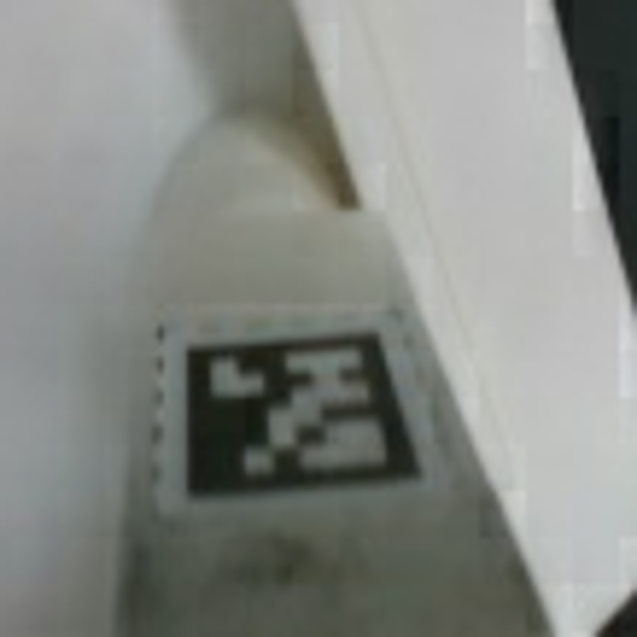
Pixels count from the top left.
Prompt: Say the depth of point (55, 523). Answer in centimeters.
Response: 15.1 centimeters

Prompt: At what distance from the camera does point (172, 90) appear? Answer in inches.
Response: 5.5 inches

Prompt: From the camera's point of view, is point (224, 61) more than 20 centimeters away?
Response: no

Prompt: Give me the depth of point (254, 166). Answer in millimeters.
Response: 134 millimeters

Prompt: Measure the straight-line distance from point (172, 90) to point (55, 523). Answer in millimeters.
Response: 46 millimeters

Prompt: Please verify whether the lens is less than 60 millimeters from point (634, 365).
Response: no

